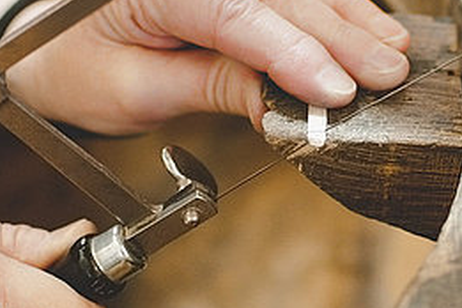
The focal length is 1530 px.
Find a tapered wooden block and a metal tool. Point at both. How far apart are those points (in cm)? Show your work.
Tapered wooden block: at (388, 138), depth ≈ 46.1 cm
Metal tool: at (192, 177), depth ≈ 45.9 cm
Difference across the image ≈ 6.0 cm
Depth difference = 46.1 − 45.9 = 0.2 cm
Straight-line distance = √(difference across the image² + depth difference²) = √(6.0² + 0.2²) = 6.0 cm
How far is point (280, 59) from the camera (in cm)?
47.2
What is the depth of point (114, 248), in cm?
44.8
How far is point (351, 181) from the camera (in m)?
0.472
